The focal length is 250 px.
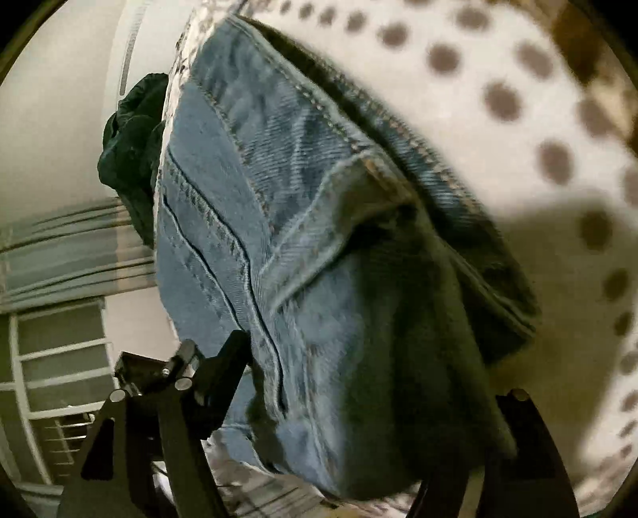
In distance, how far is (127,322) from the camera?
1.62m

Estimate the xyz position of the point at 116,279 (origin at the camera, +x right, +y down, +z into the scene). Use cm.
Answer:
(-182.3, 8.8, 166.6)

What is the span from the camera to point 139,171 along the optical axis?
3.492 ft

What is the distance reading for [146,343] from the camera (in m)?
1.65

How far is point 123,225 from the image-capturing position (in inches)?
75.99

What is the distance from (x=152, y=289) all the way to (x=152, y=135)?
145.5 centimetres

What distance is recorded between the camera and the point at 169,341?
178.2 centimetres

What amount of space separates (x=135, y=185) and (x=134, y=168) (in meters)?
0.11

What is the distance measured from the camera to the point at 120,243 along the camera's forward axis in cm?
184.7

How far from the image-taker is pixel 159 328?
1.78m

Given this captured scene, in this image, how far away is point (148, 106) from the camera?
1006 millimetres

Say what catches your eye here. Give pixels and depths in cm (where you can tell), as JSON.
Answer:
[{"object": "pants", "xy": [303, 247]}, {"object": "dark green garment", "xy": [132, 155], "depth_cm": 97.1}]

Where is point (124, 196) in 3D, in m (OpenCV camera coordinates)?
(-1.208, -0.457, 1.132)
